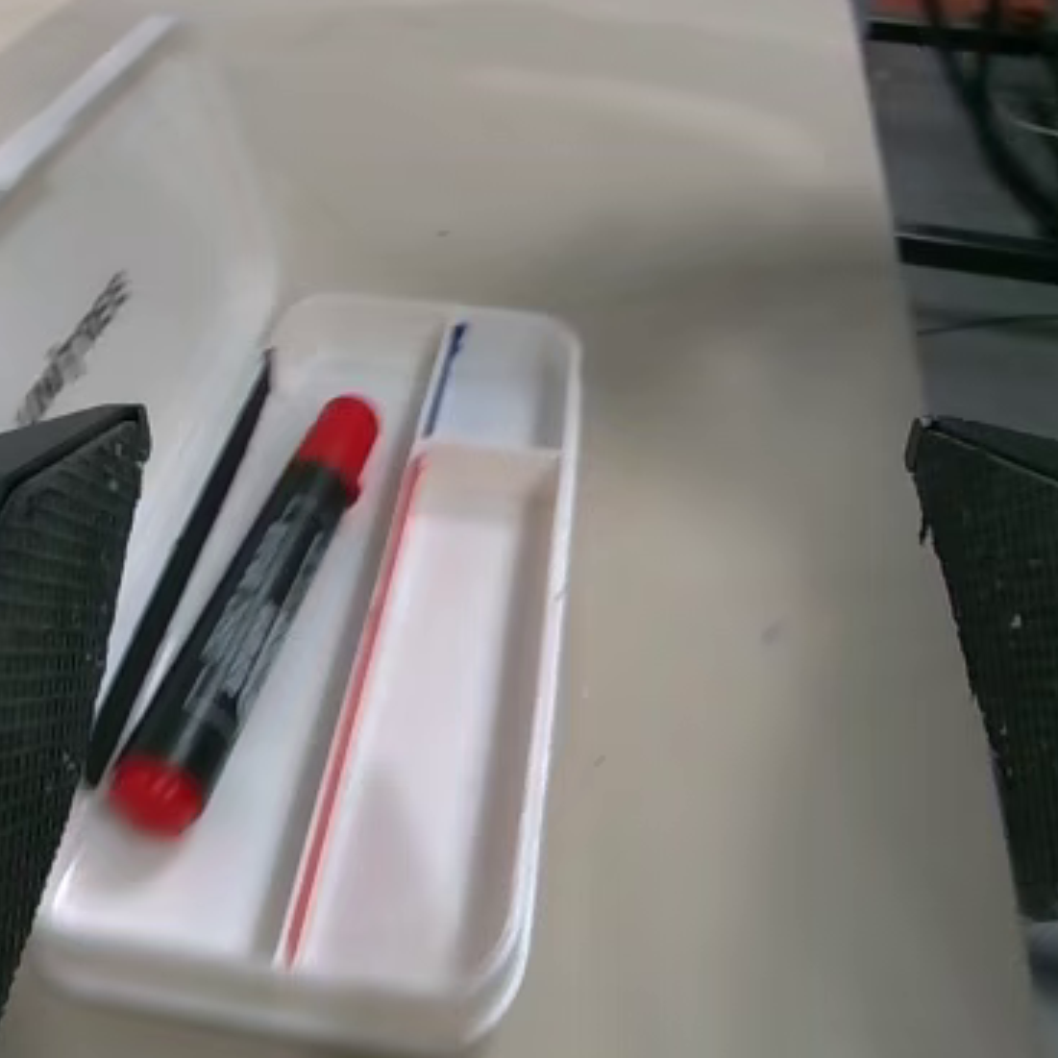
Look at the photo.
> Could you tell me the width of the red marker in m? Digits only.
0.016
> From the camera, how far is the red marker in m? Digits only.
0.204
